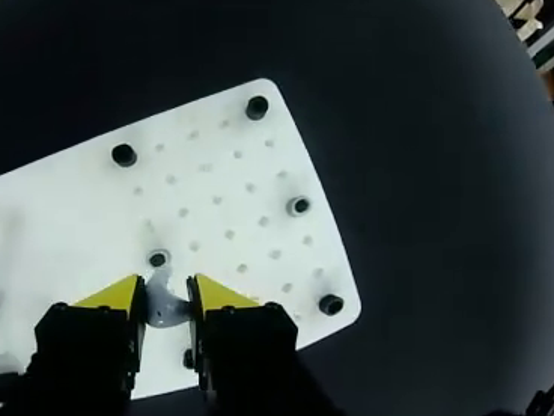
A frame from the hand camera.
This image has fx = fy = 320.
what is distance between pixel column 428, row 32 and the small pale earbud seen at column 166, row 303
Report lengths in cm. No need to be exact. Leave out the unit.
Answer: 29
What depth does the camera see pixel column 119, row 216 at? Report lengths in cm. No need to be exact. Leave out the unit.
Answer: 16
Depth to pixel column 307, row 238, please. Report lengths in cm. No need to be exact. Leave out the unit.
Answer: 18
Work out how far the dark peg seen at column 157, row 260 is from pixel column 181, row 42. Report lengths in cm. No need to be exact. Leave out the unit.
Answer: 14
How far is the small pale earbud seen at column 166, row 303 from me, looking through this camera? Report lengths in cm. No need to be exact. Leave out the unit.
Answer: 10
Which is the closer of the two, pixel column 82, row 207 or pixel column 428, row 32?
Answer: pixel column 82, row 207
How far does pixel column 222, row 21 lie from the point of view of this shot? Report lengths in cm. No need to be exact. Leave out the unit.
Answer: 19
Report the depth value at the dark peg seen at column 157, row 260. Report lengths in cm. No need to be exact. Leave out the unit.
Answer: 16
